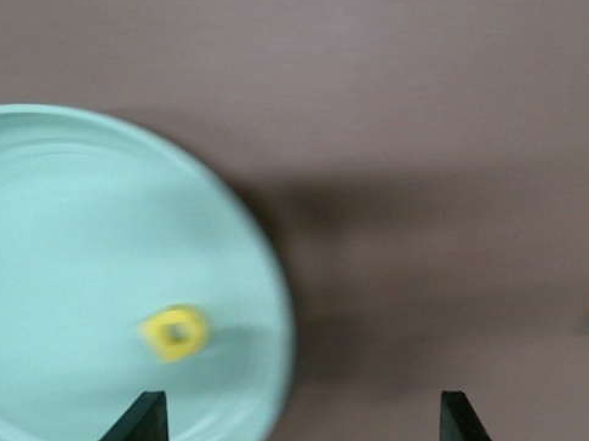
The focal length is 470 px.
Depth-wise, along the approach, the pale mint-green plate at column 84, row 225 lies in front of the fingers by 2.1 inches.
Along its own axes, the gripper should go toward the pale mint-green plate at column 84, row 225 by 4.1 inches left and 2.3 inches up.
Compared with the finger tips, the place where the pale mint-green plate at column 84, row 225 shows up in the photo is higher.
